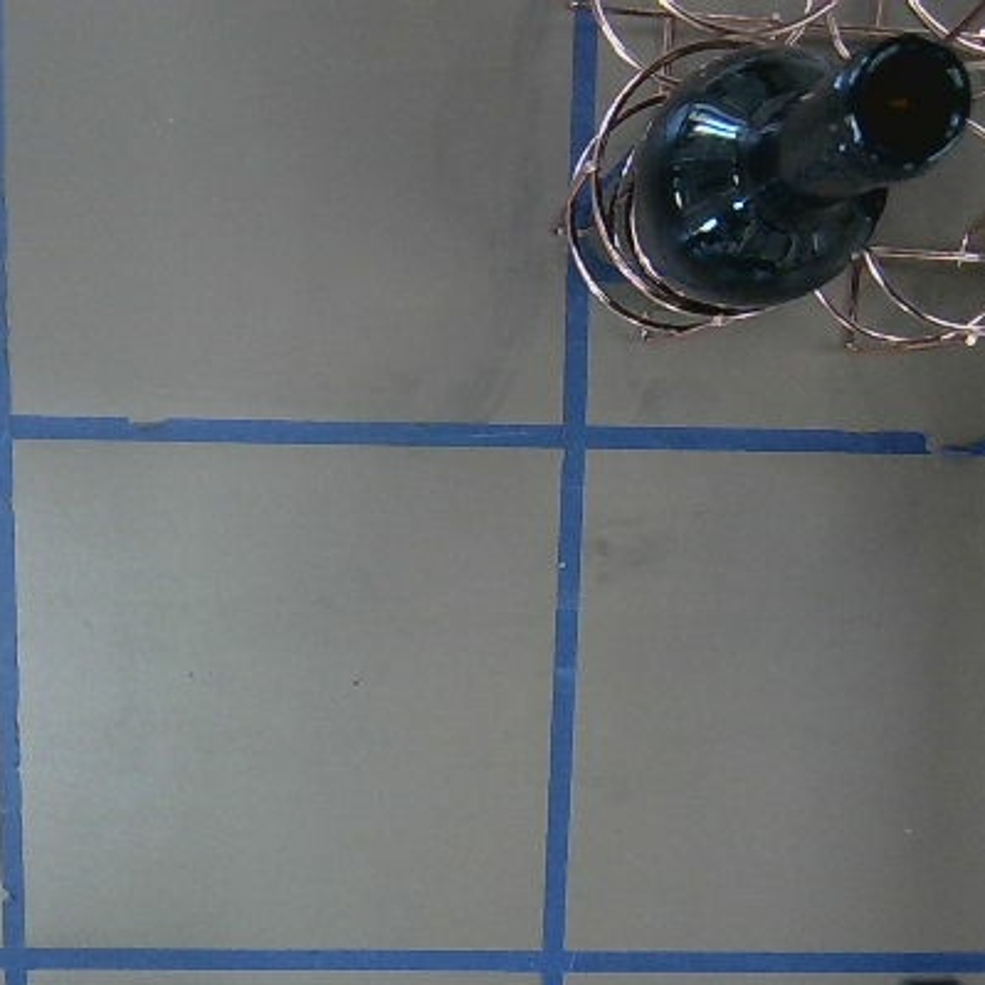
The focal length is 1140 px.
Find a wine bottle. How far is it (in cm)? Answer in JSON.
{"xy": [771, 159], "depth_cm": 28.4}
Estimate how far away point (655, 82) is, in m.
0.47
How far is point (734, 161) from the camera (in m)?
0.30
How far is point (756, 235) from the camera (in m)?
0.31
